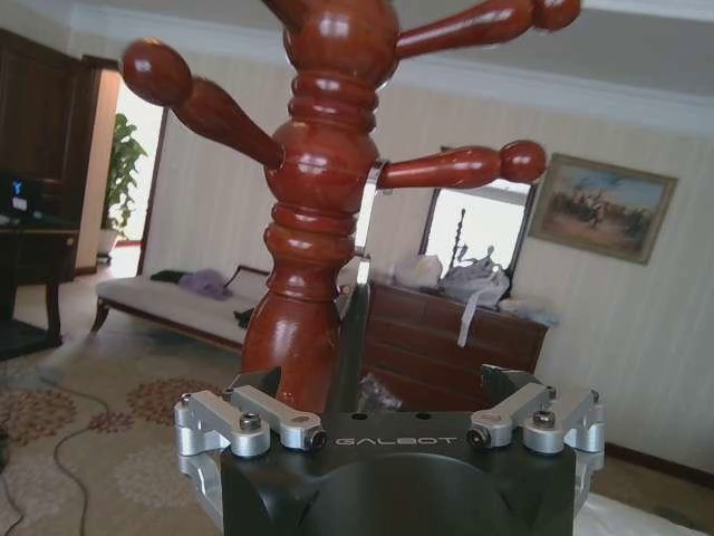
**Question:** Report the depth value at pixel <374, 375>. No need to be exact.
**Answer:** Seen from the camera, pixel <374, 375> lies at a depth of 303 centimeters.

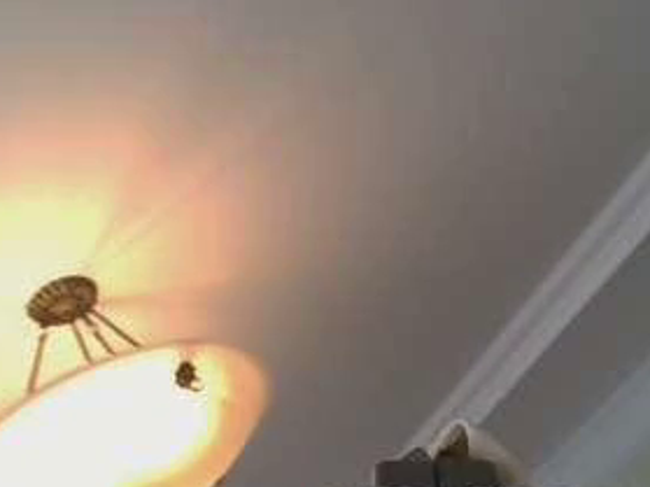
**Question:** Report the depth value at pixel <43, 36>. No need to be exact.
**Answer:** Seen from the camera, pixel <43, 36> lies at a depth of 123 centimeters.

